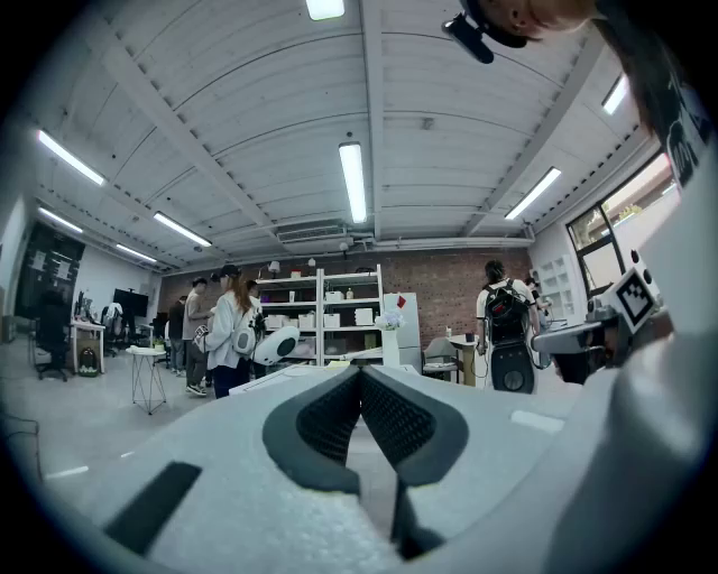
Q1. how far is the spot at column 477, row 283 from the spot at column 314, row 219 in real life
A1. Around 3.42 meters

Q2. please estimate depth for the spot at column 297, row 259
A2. Around 3.56 meters

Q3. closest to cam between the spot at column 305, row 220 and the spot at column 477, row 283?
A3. The spot at column 305, row 220

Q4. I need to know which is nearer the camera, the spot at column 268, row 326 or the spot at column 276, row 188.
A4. The spot at column 276, row 188

